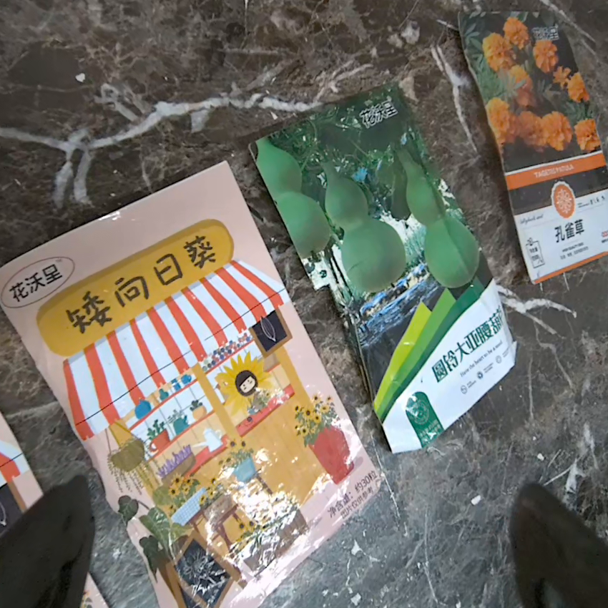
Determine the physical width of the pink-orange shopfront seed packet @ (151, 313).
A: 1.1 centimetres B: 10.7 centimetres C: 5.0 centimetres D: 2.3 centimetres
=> B: 10.7 centimetres
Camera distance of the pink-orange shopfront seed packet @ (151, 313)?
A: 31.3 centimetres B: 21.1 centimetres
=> B: 21.1 centimetres
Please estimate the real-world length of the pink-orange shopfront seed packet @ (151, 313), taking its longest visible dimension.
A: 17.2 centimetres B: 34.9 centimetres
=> A: 17.2 centimetres
